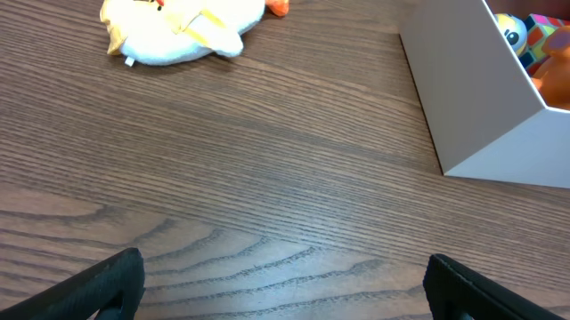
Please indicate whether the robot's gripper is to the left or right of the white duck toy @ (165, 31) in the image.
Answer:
Right.
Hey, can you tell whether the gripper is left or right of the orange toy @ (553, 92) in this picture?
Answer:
Left.
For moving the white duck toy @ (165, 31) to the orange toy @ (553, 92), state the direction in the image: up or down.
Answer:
Down.
